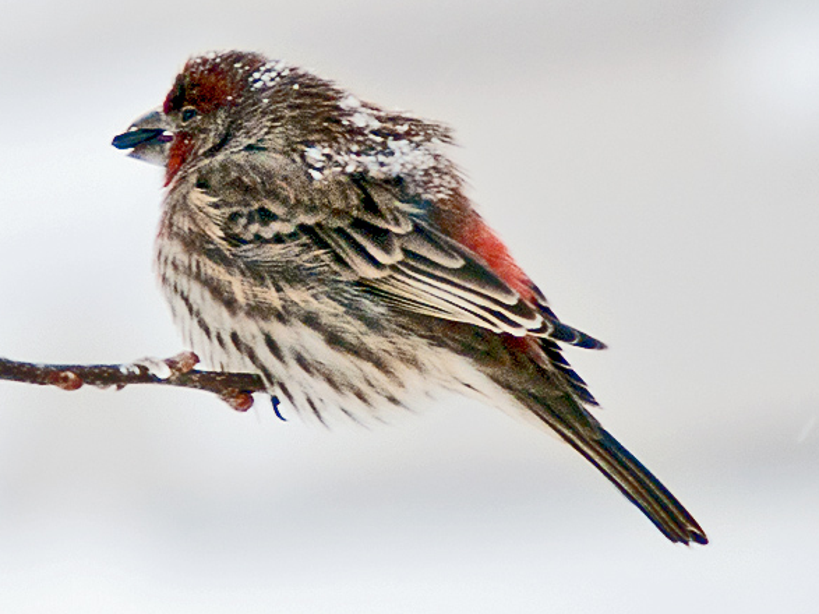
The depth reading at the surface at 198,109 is 16 inches.
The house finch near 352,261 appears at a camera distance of 15 inches.
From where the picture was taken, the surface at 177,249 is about 16 inches away.
